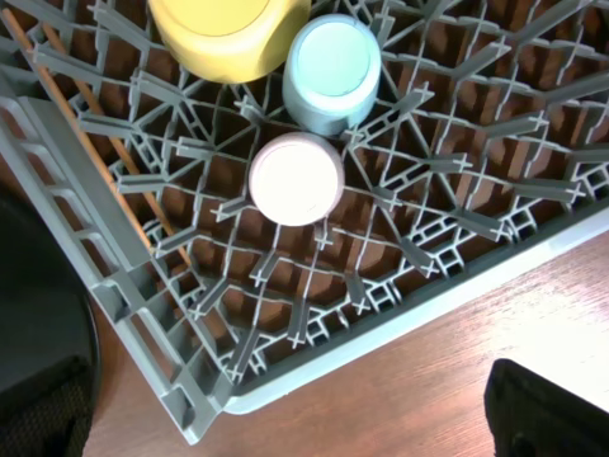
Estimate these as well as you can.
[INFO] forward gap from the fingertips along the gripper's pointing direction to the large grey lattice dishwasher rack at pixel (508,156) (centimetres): 27
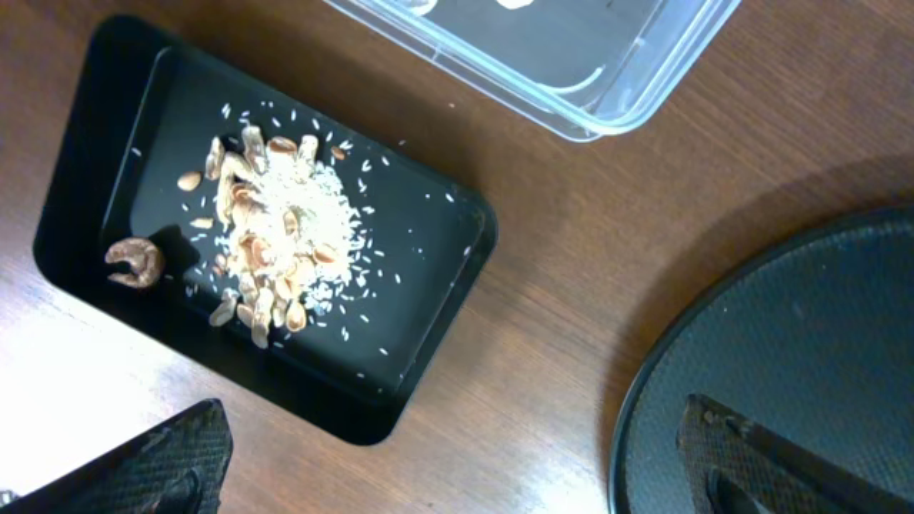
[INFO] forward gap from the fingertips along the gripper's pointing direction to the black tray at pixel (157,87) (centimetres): 26
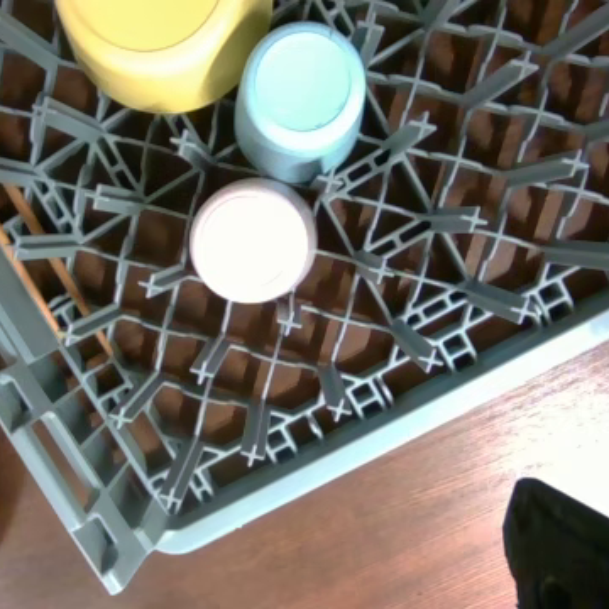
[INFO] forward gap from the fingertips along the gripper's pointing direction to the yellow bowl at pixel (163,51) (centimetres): 22
